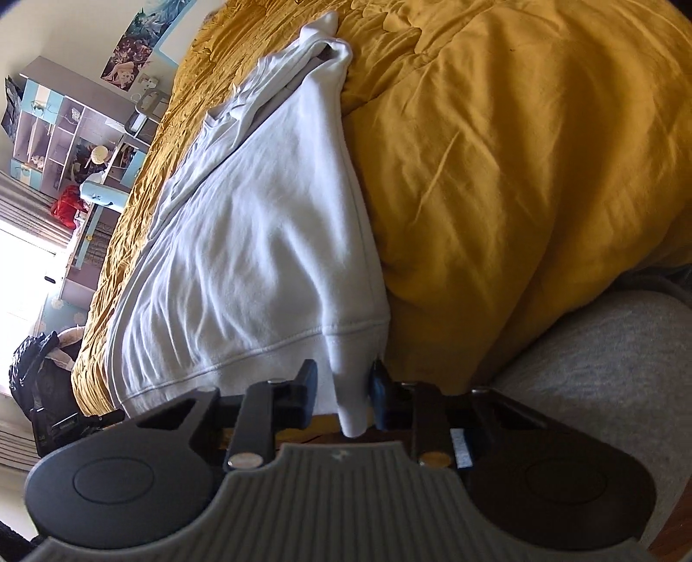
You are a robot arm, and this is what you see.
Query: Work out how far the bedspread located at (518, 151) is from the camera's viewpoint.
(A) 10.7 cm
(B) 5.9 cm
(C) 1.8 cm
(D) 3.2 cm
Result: (A) 10.7 cm
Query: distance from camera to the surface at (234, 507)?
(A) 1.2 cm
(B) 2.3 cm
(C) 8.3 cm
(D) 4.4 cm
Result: (D) 4.4 cm
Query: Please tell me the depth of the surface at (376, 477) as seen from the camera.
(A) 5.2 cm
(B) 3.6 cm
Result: (A) 5.2 cm
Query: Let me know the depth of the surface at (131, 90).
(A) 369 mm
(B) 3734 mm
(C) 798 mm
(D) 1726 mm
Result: (D) 1726 mm
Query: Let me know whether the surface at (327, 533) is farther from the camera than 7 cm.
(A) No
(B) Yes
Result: (A) No
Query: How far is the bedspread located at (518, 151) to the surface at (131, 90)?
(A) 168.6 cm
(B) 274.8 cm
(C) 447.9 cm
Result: (B) 274.8 cm
